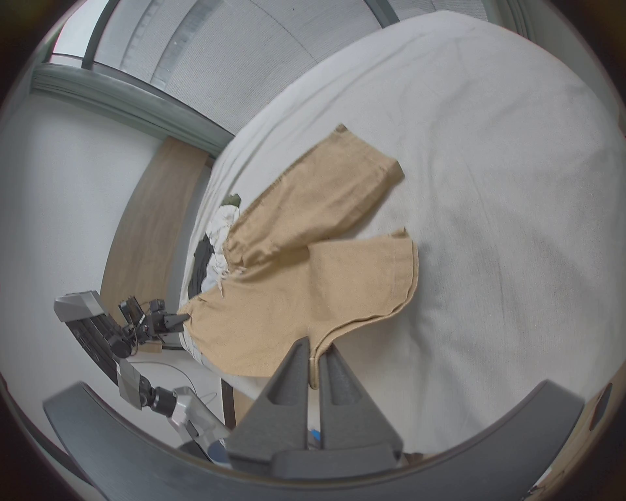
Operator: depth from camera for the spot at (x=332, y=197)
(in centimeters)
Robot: Approximately 27.3 cm.
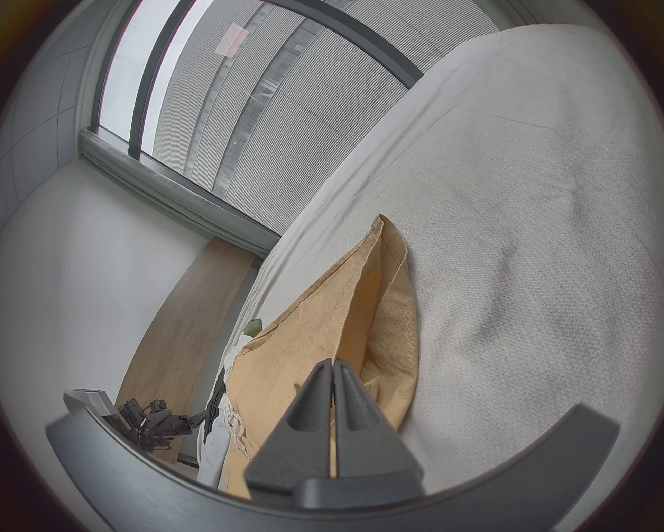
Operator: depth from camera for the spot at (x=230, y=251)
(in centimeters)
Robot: Approximately 131.9 cm.
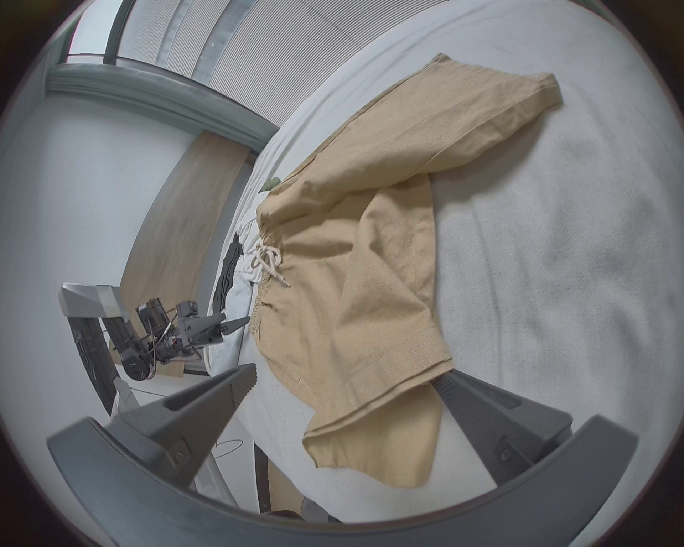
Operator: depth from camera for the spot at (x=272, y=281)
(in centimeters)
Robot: Approximately 30.5 cm.
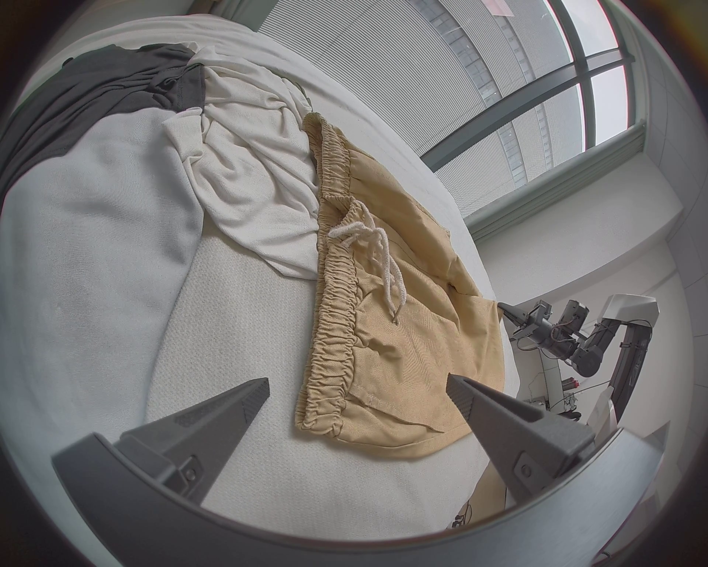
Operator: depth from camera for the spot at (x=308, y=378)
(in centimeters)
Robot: Approximately 10.1 cm.
